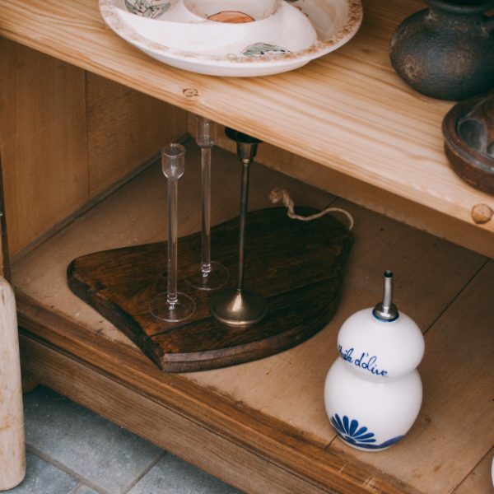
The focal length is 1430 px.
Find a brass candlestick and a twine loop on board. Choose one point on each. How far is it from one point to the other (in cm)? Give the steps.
Brass candlestick: at (241, 297), depth: about 167.0 cm
Twine loop on board: at (291, 212), depth: about 183.3 cm
Offset across the image: about 12.2 cm
Depth offset = 183.3 - 167.0 = 16.3 cm
Total distance = sqrt(offset across the image^2 + depth offset^2) = sqrt(12.2^2 + 16.3^2) = 20.4 cm
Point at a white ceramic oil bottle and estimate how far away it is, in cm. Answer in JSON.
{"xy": [375, 376], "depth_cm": 146.4}
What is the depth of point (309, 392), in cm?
160.0
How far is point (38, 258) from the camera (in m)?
1.764
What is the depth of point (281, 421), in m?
1.563
